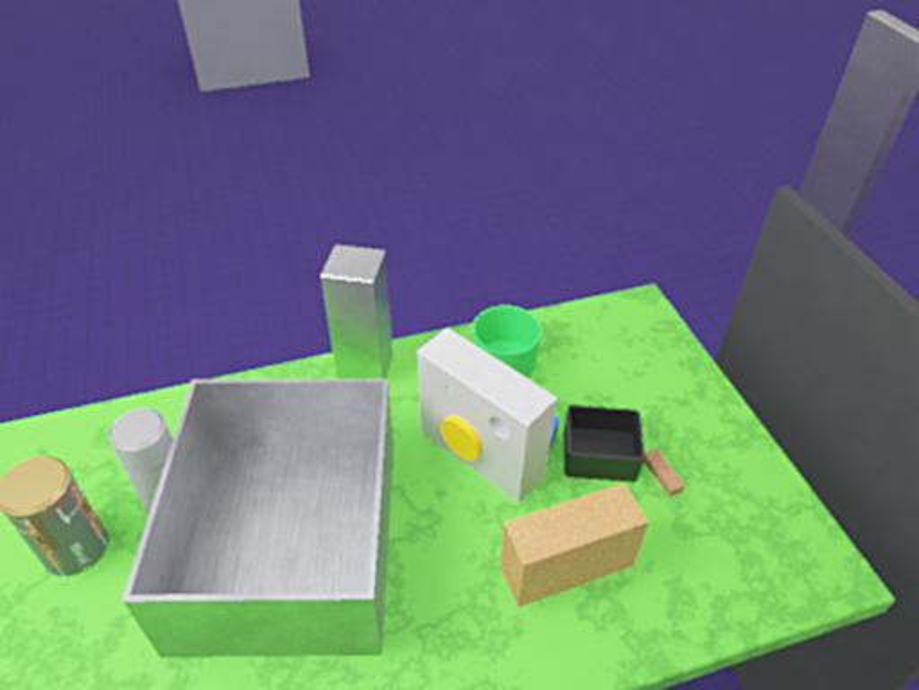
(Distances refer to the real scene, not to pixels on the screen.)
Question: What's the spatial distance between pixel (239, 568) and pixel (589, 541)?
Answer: 35.3 centimeters.

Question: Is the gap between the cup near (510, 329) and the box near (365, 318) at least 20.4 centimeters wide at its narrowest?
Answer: No.

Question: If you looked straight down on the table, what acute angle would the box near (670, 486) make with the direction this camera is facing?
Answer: 24°.

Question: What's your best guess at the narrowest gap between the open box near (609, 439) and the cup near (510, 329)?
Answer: 8.4 centimeters.

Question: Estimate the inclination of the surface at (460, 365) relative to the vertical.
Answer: 89°.

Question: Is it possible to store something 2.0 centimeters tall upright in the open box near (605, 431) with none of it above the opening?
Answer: Yes.

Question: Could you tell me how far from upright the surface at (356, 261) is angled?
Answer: 90°.

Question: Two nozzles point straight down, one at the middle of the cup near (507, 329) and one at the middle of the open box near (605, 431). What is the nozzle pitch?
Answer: 17.8 centimeters.

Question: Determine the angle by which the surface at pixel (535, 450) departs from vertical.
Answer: 0°.

